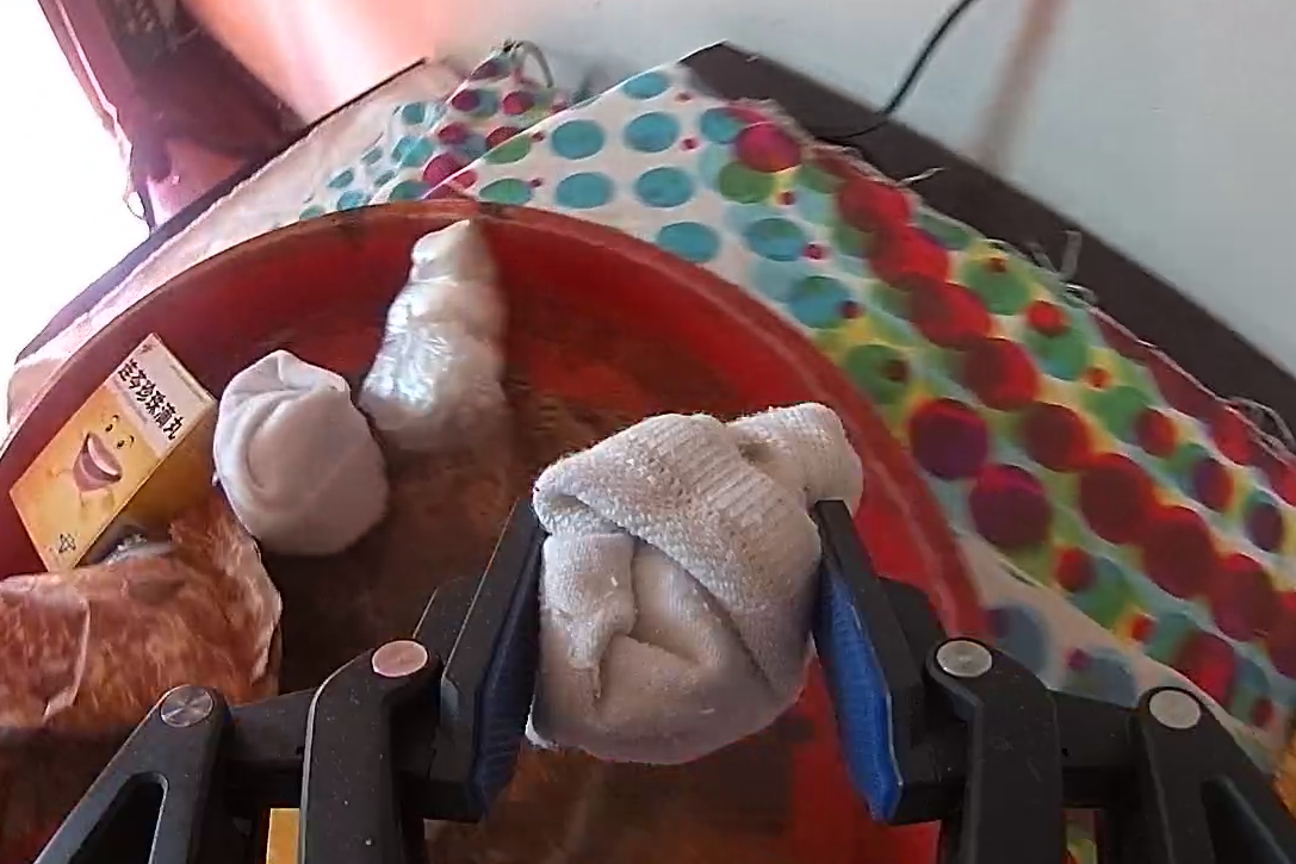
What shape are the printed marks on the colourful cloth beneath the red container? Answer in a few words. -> Round dots
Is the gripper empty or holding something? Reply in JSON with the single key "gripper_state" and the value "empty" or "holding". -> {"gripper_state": "holding"}
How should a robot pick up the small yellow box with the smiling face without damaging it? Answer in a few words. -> Grip its sides gently, without crushing
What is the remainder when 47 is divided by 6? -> The remainder is 5, because 6 times 7 is 42 and 47 minus 42 is 5.
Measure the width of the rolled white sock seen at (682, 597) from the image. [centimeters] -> Best guess: 3.8 cm.
